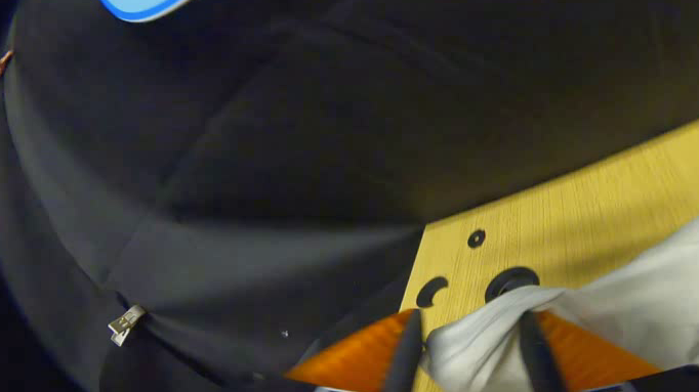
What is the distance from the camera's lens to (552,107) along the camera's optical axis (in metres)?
0.193

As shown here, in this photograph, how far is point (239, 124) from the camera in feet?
0.878

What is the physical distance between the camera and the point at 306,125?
25.6 cm

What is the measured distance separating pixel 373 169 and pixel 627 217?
9.14 inches

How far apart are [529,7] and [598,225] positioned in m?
0.213

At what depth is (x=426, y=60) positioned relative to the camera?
0.601ft

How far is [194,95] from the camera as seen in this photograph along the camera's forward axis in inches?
9.71

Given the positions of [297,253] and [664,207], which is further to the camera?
[297,253]

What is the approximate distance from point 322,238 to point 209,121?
22.3 cm

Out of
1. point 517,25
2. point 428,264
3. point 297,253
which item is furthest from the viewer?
point 297,253

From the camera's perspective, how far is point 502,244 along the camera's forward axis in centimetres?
29.9

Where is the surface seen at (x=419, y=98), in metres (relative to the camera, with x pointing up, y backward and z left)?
(0.076, -0.213, -0.046)

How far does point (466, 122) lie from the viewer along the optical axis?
0.224m

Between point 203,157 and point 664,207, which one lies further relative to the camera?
point 203,157

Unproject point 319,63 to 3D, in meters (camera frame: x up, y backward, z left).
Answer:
(0.096, -0.202, 0.025)

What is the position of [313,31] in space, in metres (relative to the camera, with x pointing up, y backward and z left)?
(0.112, -0.180, 0.031)

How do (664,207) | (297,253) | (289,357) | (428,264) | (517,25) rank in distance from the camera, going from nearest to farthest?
1. (517,25)
2. (664,207)
3. (428,264)
4. (297,253)
5. (289,357)

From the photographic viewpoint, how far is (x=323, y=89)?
0.726ft

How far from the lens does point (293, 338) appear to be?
0.501 m

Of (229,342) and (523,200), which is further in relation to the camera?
(229,342)

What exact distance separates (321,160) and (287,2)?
159 millimetres

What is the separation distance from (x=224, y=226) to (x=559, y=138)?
40.7 centimetres

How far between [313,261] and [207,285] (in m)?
0.186
